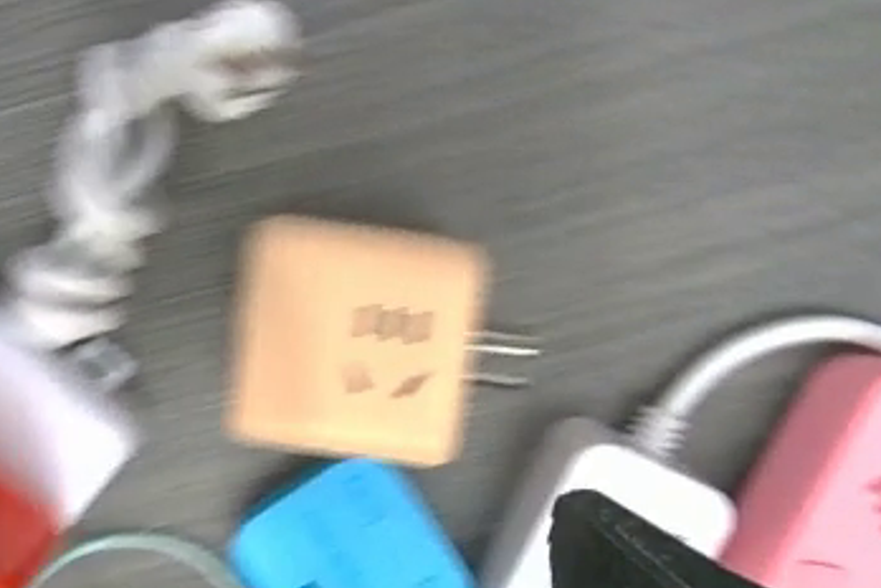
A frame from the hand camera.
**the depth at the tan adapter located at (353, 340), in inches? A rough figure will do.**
Close to 11in.

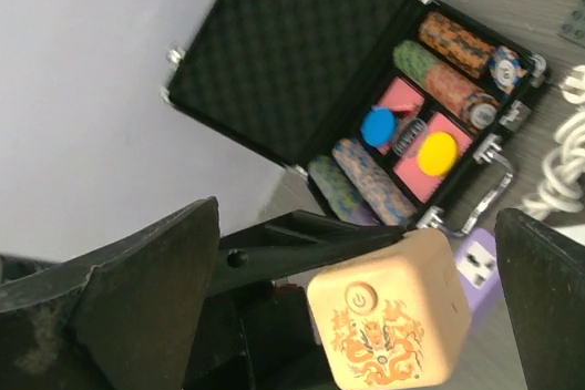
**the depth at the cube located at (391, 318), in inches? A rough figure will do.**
Close to 8in.

